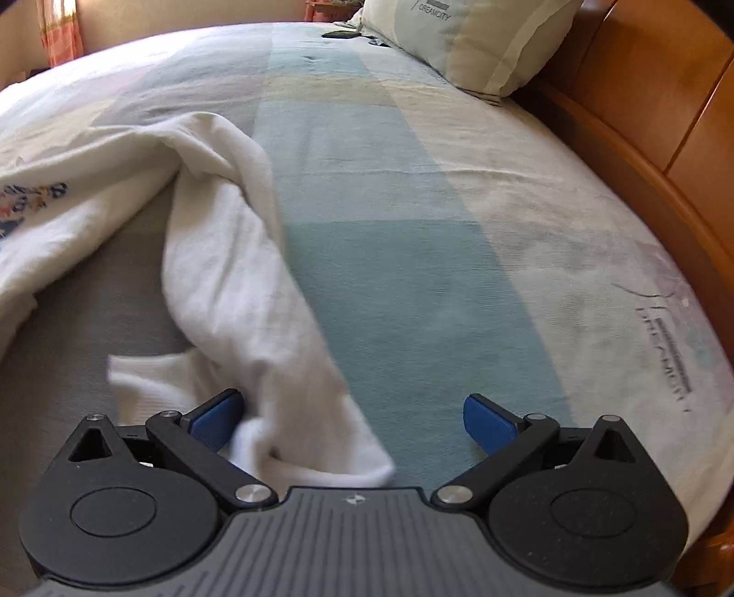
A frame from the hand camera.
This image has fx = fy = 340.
The spot at pixel (312, 91) sits 38.2 centimeters from the camera.
Of the spot at pixel (254, 285) and the spot at pixel (574, 184), the one nearer the lens is the spot at pixel (254, 285).
As the crow flies, the spot at pixel (642, 255) to the spot at pixel (574, 184) is 12.2 centimeters.
In this image, the depth of the spot at pixel (459, 90) is roughly 49.9 centimeters.
The distance from the camera to the spot at pixel (278, 78) exceeds that to the spot at pixel (353, 165) by 13.0 centimeters.
The distance from the camera to the spot at pixel (642, 255) is 27.8 centimeters.
From the spot at pixel (278, 78) to the spot at pixel (312, 91) it is 7.8 centimeters.
